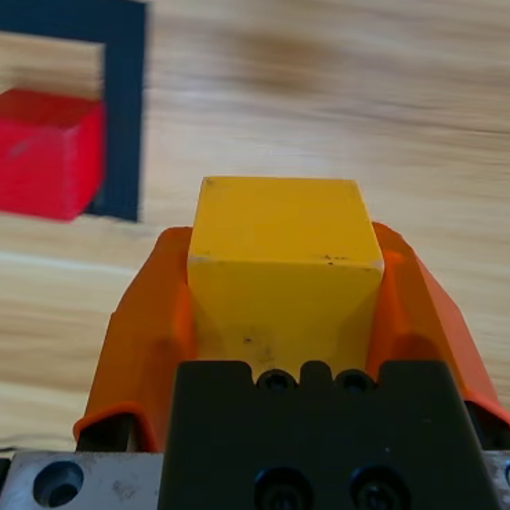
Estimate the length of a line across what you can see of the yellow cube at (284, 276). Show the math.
Physical size ~ 4.1 cm
Edge pixels: (188, 276), (380, 276)
Size in the image = 380 - 188 = 192 px
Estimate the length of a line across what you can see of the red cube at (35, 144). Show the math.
Physical size ~ 5.2 cm
Edge pixels: (25, 213), (43, 92)
Size in the image = sqrt((43 - 25)**2 + (213 - 92)**2) = 122 px
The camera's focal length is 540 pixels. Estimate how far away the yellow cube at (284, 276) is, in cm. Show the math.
Distance from the camera = focal length * physical size / size in the image = 540 * 4.1 / 192 = 11.5 cm
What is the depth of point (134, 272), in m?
0.277
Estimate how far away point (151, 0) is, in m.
0.216
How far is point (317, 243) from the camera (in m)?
0.118
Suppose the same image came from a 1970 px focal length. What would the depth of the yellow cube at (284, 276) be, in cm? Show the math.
Distance from the camera = focal length * physical size / size in the image = 1970 * 4.1 / 192 = 42.1 cm
